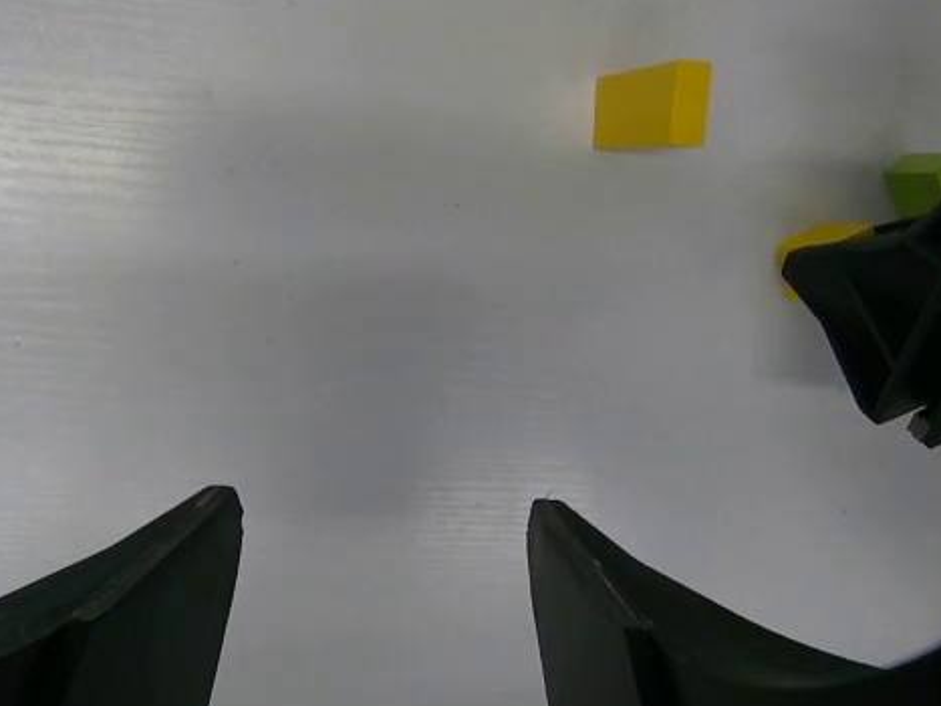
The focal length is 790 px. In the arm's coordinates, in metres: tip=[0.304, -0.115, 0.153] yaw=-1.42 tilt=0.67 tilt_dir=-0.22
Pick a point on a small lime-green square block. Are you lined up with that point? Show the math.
Small lime-green square block: at (919, 180)
Spot straight below the gripper: (285, 364)
Gap right in the image: about 0.248 m
Gap up in the image: about 0.066 m
Image right, in the arm's axes = (cos(yaw), sin(yaw)) = (cos(-1.42), sin(-1.42)) = (0.150, -0.989)
Image up, in the arm's axes = (-sin(yaw), cos(yaw)) = (0.989, 0.150)
Move = gap right * image right + gap up * image up = 0.248 * (0.150, -0.989) + 0.066 * (0.989, 0.150) = (0.102, -0.235) m
Goal = tip + move = (0.304, -0.115) + (0.102, -0.235) = (0.406, -0.350) m
Length of the move = sqrt(0.102^2 + (-0.235)^2) = 0.256 m
Lined up (within 0.02 m)? 0.256 >= 0.02, so no
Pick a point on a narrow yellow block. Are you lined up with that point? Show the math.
Narrow yellow block: at (655, 105)
Spot straight below the gripper: (285, 364)
Gap right in the image: about 0.114 m
Gap up in the image: about 0.086 m
Image right, in the arm's axes = (cos(yaw), sin(yaw)) = (cos(-1.42), sin(-1.42)) = (0.150, -0.989)
Image up, in the arm's axes = (-sin(yaw), cos(yaw)) = (0.989, 0.150)
Move = gap right * image right + gap up * image up = 0.114 * (0.150, -0.989) + 0.086 * (0.989, 0.150) = (0.102, -0.100) m
Goal = tip + move = (0.304, -0.115) + (0.102, -0.100) = (0.406, -0.215) m
Length of the move = sqrt(0.102^2 + (-0.100)^2) = 0.143 m
Lined up (within 0.02 m)? 0.143 >= 0.02, so no
